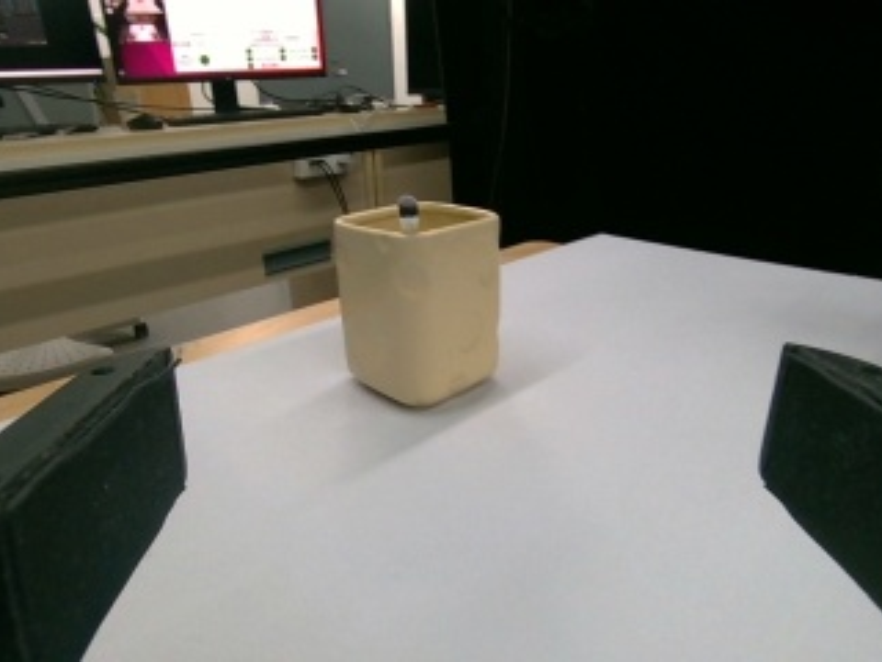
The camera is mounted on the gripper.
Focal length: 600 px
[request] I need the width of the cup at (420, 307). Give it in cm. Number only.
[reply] 9.8
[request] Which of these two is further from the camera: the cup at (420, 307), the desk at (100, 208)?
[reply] desk
